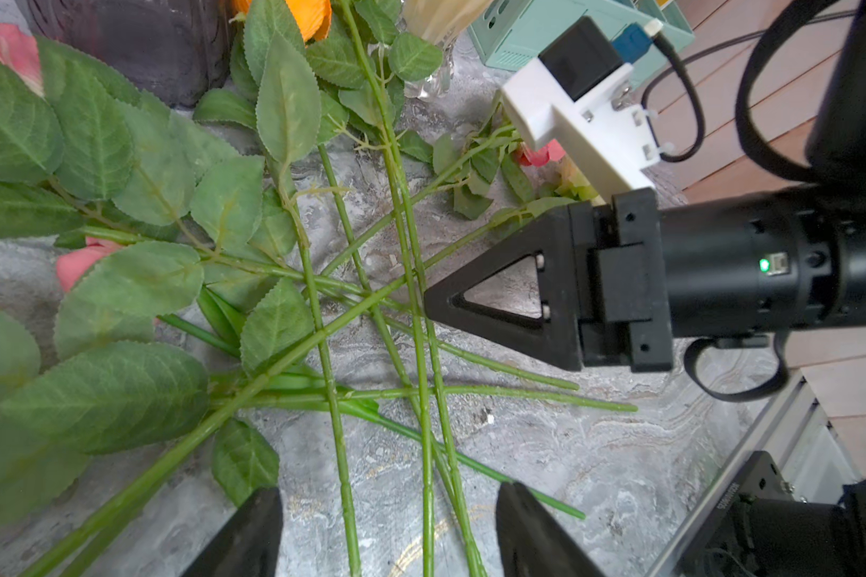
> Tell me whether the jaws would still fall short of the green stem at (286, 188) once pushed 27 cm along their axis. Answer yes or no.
No.
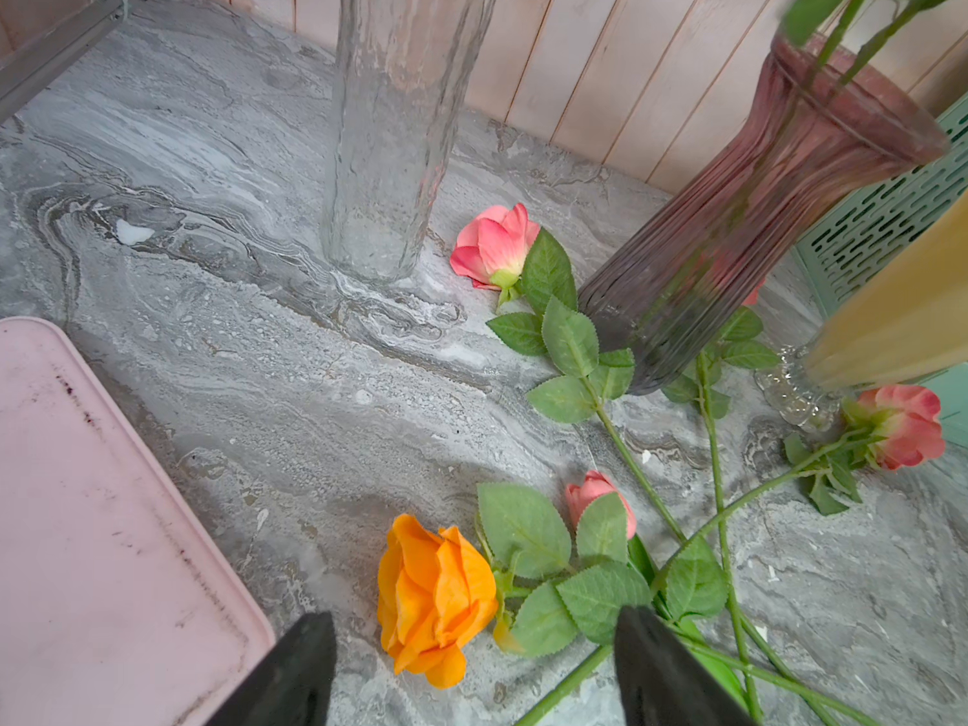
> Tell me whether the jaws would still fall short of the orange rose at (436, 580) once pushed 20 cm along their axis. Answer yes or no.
No.
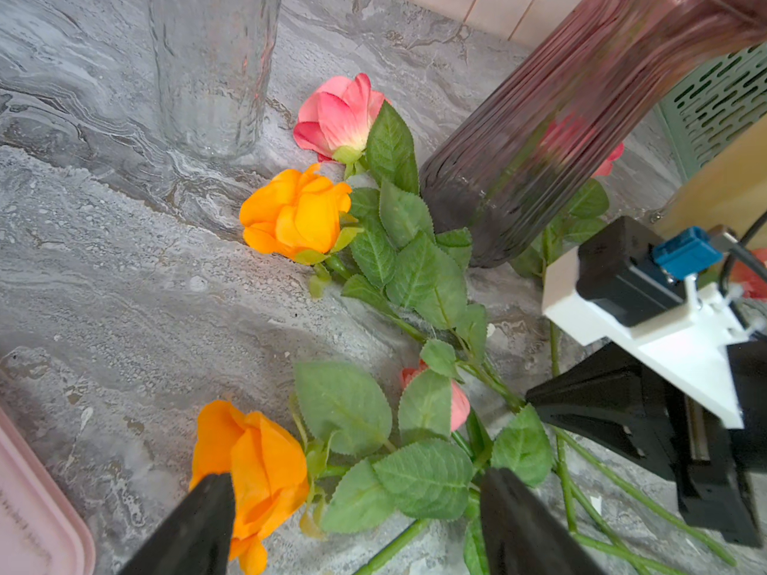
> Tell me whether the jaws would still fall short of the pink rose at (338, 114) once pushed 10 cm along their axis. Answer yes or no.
Yes.
